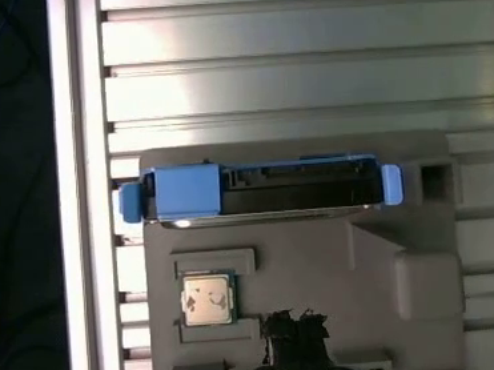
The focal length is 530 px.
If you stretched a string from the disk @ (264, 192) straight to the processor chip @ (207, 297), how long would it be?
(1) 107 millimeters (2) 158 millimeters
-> (2)
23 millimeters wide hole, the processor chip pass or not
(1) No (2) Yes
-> (1)
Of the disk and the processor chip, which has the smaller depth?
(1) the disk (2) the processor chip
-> (1)
